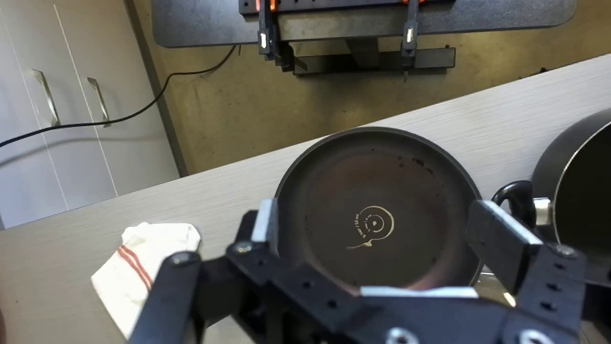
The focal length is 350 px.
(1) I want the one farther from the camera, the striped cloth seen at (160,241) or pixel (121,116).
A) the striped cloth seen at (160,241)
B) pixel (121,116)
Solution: B
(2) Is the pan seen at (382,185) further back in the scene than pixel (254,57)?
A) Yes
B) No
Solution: B
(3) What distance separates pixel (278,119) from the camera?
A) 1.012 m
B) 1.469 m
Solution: B
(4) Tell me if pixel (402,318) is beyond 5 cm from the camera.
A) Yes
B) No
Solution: A
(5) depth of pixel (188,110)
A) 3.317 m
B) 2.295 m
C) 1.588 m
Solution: C
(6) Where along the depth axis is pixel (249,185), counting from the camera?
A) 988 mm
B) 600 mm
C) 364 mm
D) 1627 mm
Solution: B
